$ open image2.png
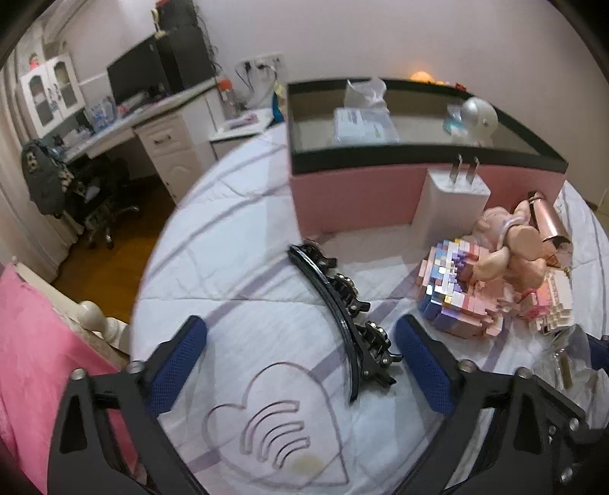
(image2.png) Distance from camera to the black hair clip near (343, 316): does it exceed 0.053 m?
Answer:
yes
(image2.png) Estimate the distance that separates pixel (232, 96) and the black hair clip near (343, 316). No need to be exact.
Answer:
1.39 m
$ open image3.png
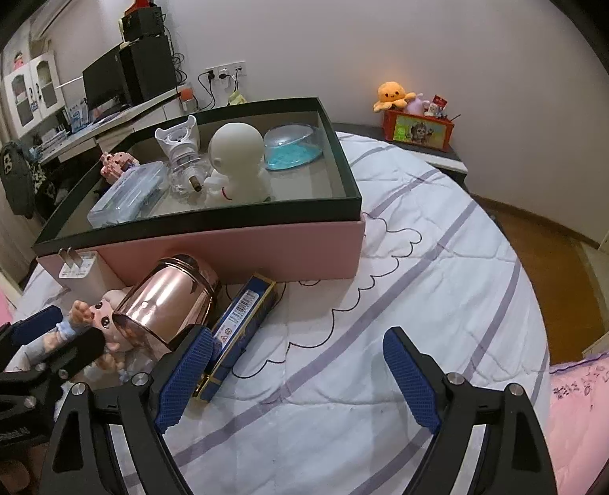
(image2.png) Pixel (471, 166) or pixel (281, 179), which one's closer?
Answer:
pixel (471, 166)
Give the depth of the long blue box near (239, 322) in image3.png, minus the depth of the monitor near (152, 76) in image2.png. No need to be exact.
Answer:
-0.80 m
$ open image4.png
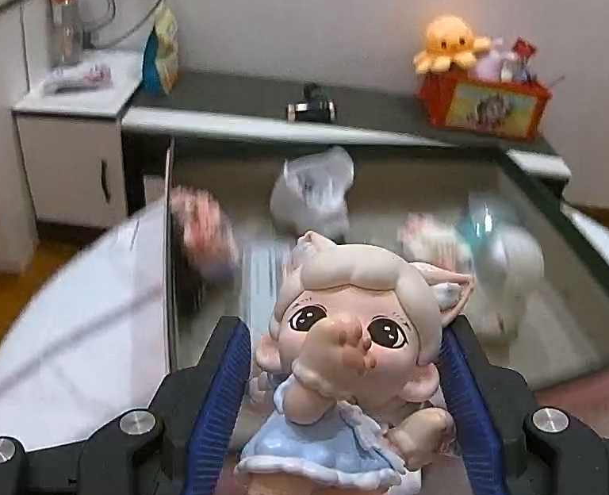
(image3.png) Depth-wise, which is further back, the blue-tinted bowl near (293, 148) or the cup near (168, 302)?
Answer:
the blue-tinted bowl
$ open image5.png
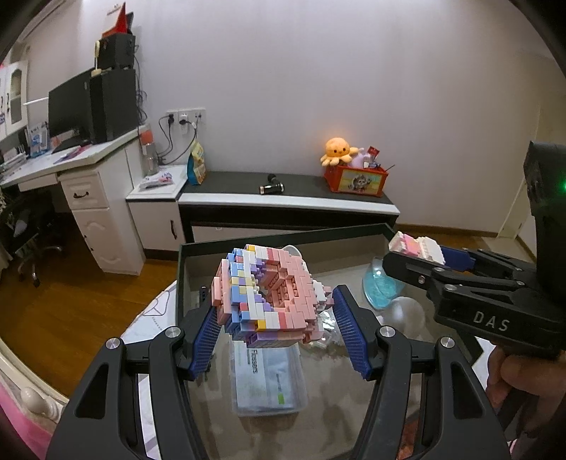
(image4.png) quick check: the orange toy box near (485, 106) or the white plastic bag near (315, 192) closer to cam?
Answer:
the white plastic bag
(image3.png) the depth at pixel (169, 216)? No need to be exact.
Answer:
0.11 m
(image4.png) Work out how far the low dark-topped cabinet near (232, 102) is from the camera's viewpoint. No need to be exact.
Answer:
1.21 m
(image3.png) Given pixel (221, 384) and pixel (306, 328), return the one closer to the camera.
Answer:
pixel (221, 384)
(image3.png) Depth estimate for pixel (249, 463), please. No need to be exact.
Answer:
0.08 m
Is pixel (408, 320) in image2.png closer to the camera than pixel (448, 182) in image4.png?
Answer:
yes
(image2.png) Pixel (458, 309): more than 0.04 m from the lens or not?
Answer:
yes
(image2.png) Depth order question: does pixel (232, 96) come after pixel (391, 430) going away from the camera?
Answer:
yes
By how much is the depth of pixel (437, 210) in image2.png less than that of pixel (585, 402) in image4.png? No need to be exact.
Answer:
0.13 m
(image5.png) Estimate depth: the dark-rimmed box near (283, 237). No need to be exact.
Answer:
0.25 m
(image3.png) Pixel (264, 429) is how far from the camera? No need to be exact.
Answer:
0.09 m
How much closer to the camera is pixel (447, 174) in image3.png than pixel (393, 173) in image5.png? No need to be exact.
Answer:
0.41 m
